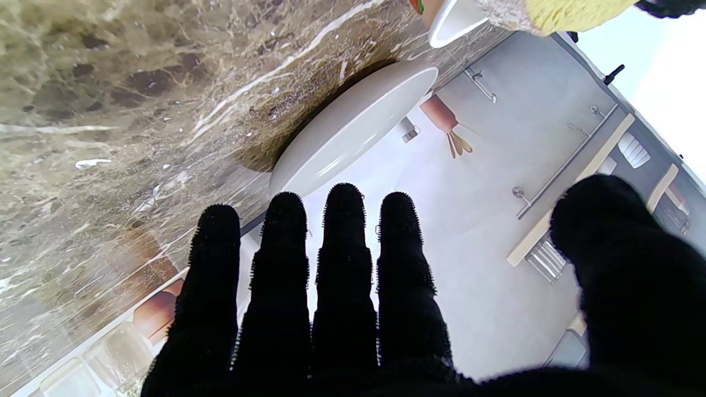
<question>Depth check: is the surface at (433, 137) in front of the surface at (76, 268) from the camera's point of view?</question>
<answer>No</answer>
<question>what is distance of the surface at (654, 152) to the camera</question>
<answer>80.8 centimetres</answer>
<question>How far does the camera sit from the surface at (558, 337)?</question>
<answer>65.1 centimetres</answer>
